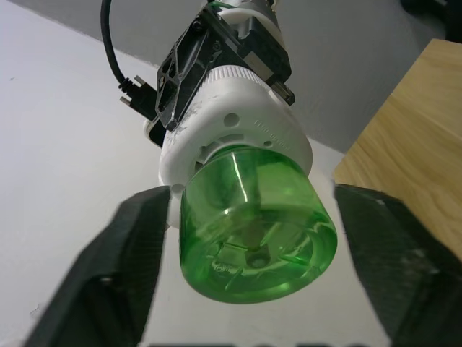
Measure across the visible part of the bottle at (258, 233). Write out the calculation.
Real size ≈ 5.3 cm
Endpoints: (258, 148), (258, 301)
Size in the image = 301 − 148 = 153 px
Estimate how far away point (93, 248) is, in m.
0.066
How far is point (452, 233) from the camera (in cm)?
32.6
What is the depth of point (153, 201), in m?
0.080
